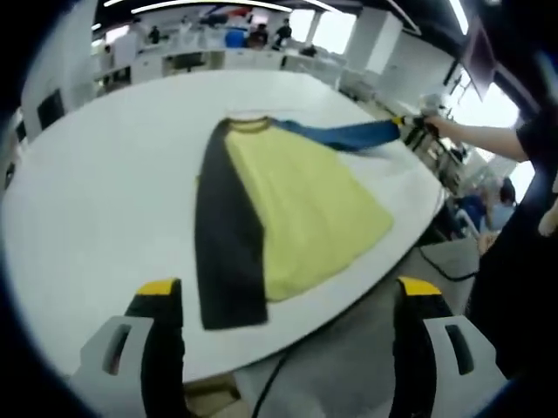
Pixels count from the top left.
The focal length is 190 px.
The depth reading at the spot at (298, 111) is 59.9 centimeters.
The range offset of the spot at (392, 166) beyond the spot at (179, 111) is 8.8 centimeters.
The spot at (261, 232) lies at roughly 28.2 centimeters from the camera.
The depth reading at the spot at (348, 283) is 26.6 centimeters.
